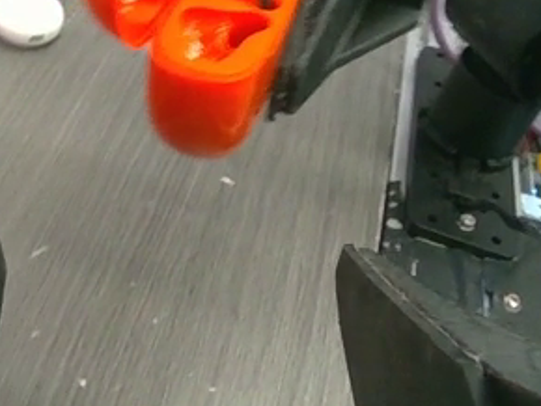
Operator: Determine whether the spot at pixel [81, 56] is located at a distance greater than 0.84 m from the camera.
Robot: no
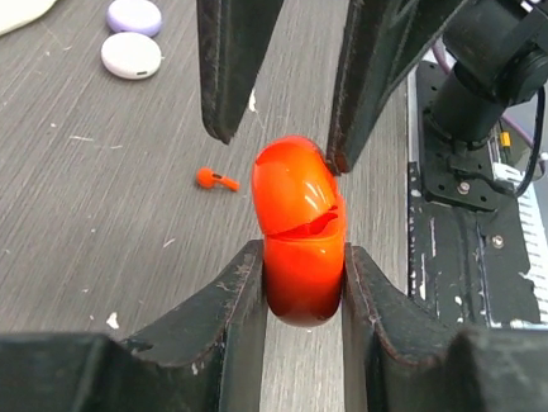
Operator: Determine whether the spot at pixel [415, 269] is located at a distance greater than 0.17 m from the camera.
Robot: yes
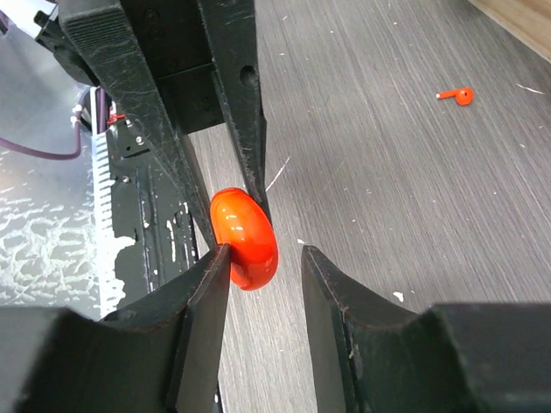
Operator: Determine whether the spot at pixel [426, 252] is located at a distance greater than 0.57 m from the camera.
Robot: no
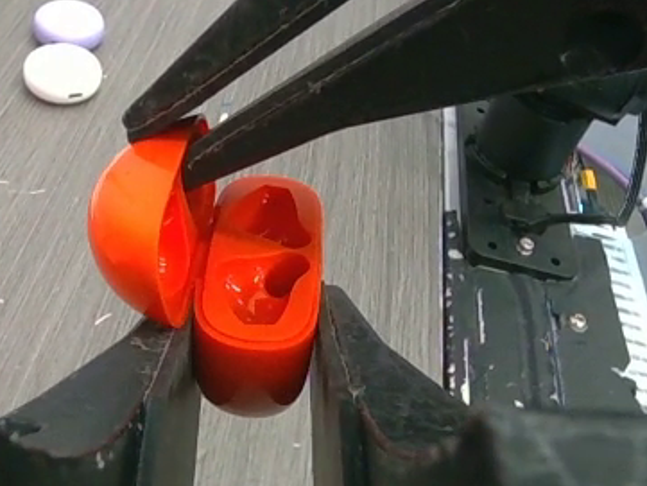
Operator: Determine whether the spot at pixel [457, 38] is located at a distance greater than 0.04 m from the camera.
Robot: yes
